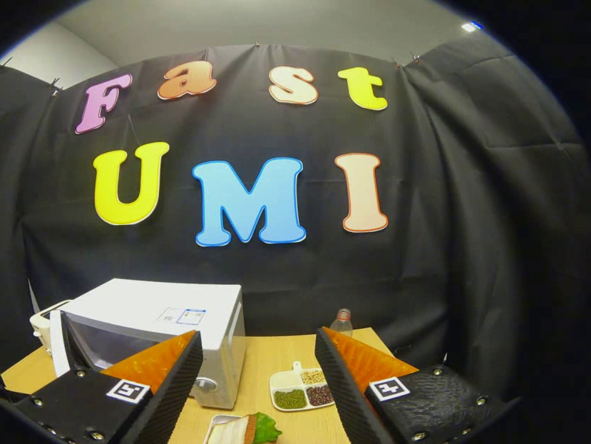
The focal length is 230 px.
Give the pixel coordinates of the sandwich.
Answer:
[245, 433]

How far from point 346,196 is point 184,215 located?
52.1 centimetres

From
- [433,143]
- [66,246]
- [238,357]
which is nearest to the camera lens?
[238,357]

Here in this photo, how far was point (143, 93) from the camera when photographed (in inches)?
23.24

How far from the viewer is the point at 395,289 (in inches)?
29.78

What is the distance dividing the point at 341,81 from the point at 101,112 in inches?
38.25

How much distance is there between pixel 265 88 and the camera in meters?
0.70

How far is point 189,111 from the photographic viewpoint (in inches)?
25.18

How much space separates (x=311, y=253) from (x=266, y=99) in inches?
24.40

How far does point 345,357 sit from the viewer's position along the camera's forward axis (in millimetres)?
101

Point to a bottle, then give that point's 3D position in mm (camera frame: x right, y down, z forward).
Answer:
(342, 320), at (116, 250, 471)

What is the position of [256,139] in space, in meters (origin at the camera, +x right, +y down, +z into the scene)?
(-0.118, -0.306, 0.696)

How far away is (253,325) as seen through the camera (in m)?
0.68

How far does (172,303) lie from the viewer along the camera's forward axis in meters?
0.41

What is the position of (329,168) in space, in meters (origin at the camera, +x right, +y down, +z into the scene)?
(0.115, -0.202, 0.738)

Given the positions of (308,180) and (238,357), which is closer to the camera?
(238,357)

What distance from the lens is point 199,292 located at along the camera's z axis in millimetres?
490

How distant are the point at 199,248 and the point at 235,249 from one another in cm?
11.3

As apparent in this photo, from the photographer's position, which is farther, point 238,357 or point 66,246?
point 66,246
